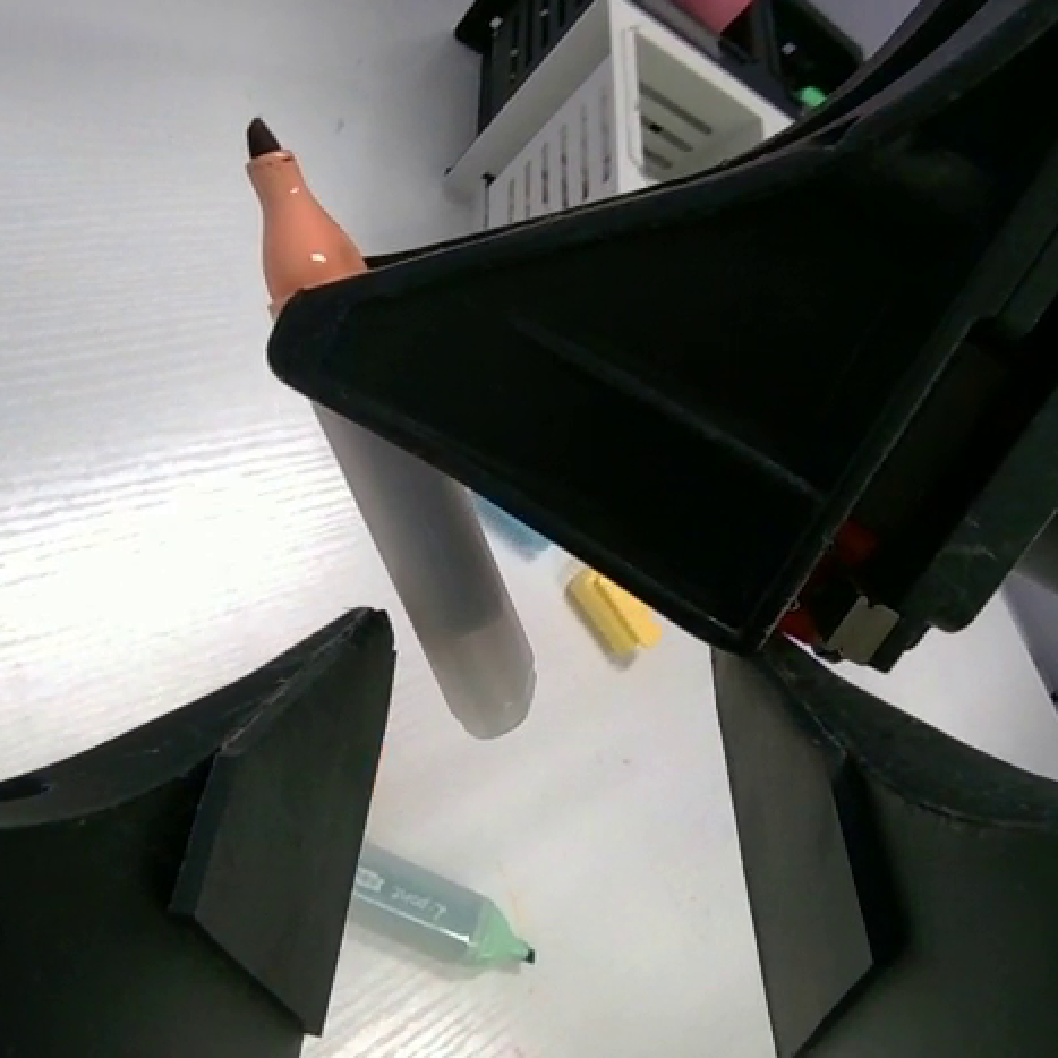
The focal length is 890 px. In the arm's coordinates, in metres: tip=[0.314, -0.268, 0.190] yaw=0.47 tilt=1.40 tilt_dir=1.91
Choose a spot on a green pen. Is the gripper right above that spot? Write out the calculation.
Green pen: pixel (406, 900)
Spot straight below the gripper: (547, 623)
Error right in the picture ≈ 0.065 m (measured parallel to the ground, though from here the point appears left of the landing spot)
Error up in the picture ≈ -0.031 m
Picture right, in the arm's axes = (cos(yaw), sin(yaw)) = (cos(0.47), sin(0.47)) = (0.892, 0.453)
Picture up, in the arm's axes = (-sin(yaw), cos(yaw)) = (-0.453, 0.892)
Move = error right * picture right + error up * picture up = 0.065 * (0.892, 0.453) + (-0.031) * (-0.453, 0.892) = (0.072, 0.002) m
New position = tip + move = (0.314, -0.268) + (0.072, 0.002) = (0.386, -0.266) m
Distance to move = sqrt(0.072^2 + 0.002^2) = 0.072 m
Lined up (within 0.02 m)? 0.072 >= 0.02, so no
